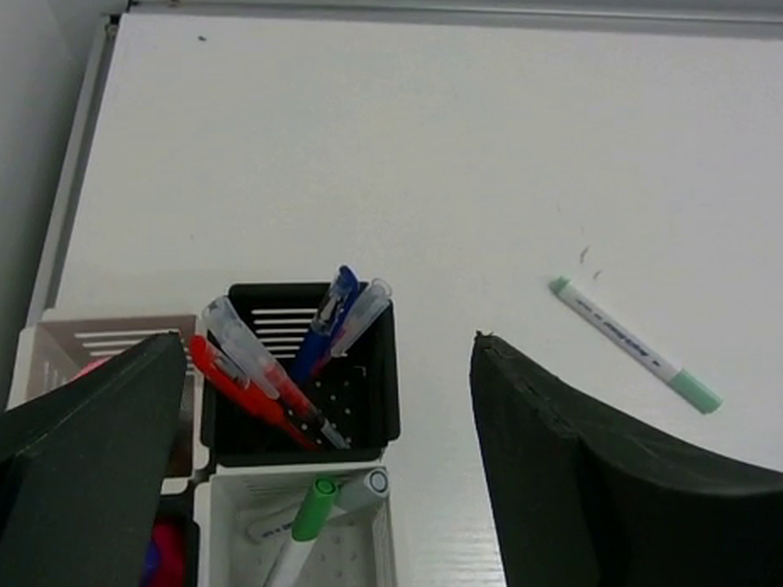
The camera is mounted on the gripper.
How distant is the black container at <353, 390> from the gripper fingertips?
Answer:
about 255 millimetres
